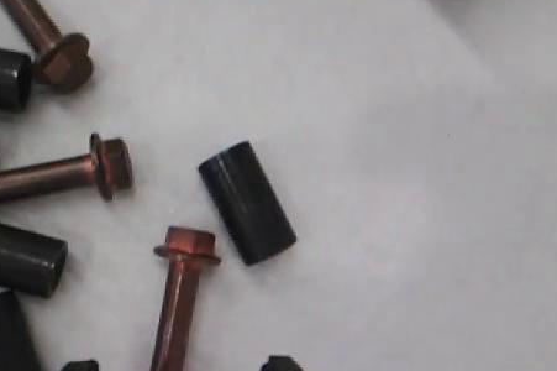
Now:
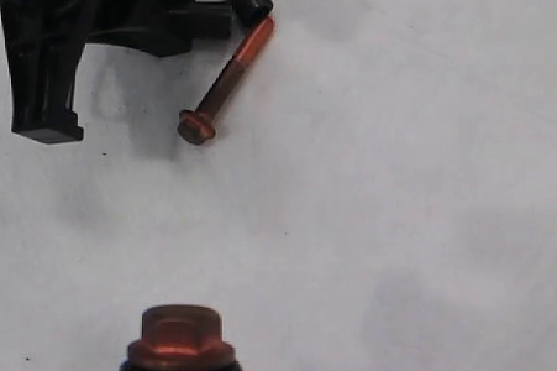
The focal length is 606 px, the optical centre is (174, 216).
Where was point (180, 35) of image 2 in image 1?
moved
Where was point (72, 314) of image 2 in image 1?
out of view
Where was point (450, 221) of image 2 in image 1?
out of view
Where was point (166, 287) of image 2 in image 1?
out of view
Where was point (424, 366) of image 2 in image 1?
out of view
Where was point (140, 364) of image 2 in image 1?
on the gripper
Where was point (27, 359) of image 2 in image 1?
out of view
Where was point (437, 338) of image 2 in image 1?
out of view
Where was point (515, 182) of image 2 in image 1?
out of view
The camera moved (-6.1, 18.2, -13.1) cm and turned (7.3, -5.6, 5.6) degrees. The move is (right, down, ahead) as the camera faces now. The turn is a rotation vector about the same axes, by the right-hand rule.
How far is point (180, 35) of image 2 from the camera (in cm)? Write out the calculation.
Same point in image 1: it moved, so can't triangulate
Depth by eye ≈ 28.4 cm
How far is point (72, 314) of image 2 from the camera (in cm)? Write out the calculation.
Same point in image 1: out of view, so can't triangulate
Depth by eye ≈ 29.7 cm
